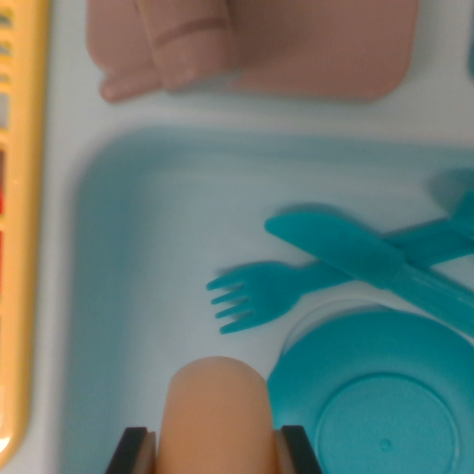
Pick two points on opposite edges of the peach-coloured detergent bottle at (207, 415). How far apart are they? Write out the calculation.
Real size ≈ 2.9 cm
Endpoints: (163, 415), (271, 415)
Size in the image = 271 - 163 = 108 px
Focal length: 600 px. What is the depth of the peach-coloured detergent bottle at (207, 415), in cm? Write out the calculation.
Distance = focal length * real size / size in the image = 600 * 2.9 / 108 = 16.1 cm
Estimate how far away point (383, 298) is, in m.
0.236
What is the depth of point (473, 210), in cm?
20.5
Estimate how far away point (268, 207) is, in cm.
23.5
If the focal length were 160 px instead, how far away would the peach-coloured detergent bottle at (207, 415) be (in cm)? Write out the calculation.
Distance = focal length * real size / size in the image = 160 * 2.9 / 108 = 4.3 cm
